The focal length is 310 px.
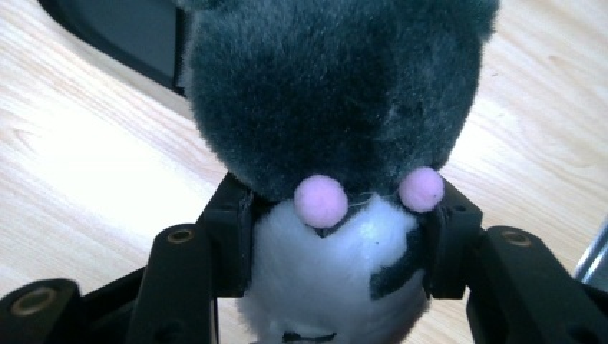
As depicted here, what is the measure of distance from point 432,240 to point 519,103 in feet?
0.858

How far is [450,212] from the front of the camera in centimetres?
7.2

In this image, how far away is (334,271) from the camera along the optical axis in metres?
0.071

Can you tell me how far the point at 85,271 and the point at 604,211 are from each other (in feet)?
1.487

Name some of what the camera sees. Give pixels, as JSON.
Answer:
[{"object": "plush toy", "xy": [337, 108]}]

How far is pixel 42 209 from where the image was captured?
0.255 m

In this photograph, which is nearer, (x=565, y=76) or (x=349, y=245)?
(x=349, y=245)

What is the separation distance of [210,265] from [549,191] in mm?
318

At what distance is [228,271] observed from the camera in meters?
0.075

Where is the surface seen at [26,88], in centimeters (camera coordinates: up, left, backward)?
(6.8, 22.5, -25.2)

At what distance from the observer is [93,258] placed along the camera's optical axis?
0.258 m

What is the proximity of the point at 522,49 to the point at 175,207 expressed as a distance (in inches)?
12.88

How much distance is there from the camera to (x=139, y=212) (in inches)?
10.16

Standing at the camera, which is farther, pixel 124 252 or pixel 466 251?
pixel 124 252

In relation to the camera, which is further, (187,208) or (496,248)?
(187,208)

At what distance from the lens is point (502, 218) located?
0.272 m

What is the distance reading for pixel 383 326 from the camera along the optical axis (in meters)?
0.076

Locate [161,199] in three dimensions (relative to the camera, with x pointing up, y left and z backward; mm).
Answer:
(-24, 118, -259)
